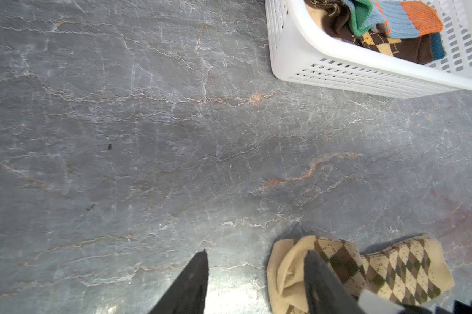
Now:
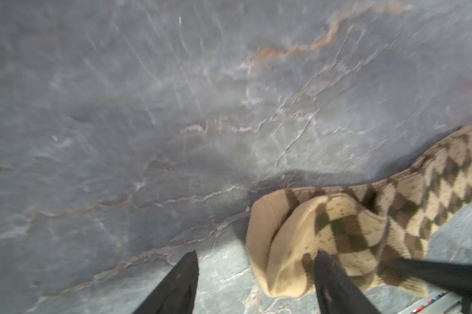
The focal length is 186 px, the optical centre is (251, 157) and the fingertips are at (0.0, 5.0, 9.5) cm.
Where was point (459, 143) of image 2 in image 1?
[417, 244]
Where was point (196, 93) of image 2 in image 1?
[233, 203]
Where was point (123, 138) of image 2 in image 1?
[191, 227]
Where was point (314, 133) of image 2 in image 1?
[300, 230]
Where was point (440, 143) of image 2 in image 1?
[404, 241]
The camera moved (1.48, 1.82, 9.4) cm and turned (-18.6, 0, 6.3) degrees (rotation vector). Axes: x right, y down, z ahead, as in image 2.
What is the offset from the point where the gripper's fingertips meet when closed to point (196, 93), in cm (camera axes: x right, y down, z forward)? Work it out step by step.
In image 1: (233, 203)
Lens distortion: small, but non-square pixels can throw off triangulation
Depth by eye ≈ 11.2 cm
Right of the camera ≈ -3.3 cm
Down from the camera ≈ -3.7 cm
From the fingertips = (right, down, depth) − fingertips = (-3.3, -3.7, 11.2) − (0.0, 5.0, 9.5) = (-3.3, -8.7, 1.7) cm
Would closing now pinch that exact spot? no
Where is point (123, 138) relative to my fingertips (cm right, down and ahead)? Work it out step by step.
In image 1: (191, 227)
Lens distortion: small
Without the rotation = (191, 227) rotated by (18.6, 0, -6.3) degrees = (199, 169)
Parallax in x = 199 − 123 = 76 px
Pixels from centre = 199 − 251 = -52 px
Depth = (focal length × move right − pixels from centre × move ahead) ÷ parallax = (186 × 1.48 − (-52) × 9.4) ÷ 76 = (275.28 − (-488.8)) ÷ 76 = 764.08 ÷ 76 = 10.1 cm
Right of the camera = (x − centre x) × depth ÷ focal length = (123 − 251) × 10.1 ÷ 186 = -7.0 cm
Down from the camera = (y − centre y) × depth ÷ focal length = (138 − 157) × 10.1 ÷ 186 = -1.0 cm
From the fingertips = (right, down, depth) − fingertips = (-7.0, -1.0, 10.1) − (0.0, 5.0, 9.5) = (-7.0, -6.0, 0.6) cm
Would closing now pinch that exact spot? no
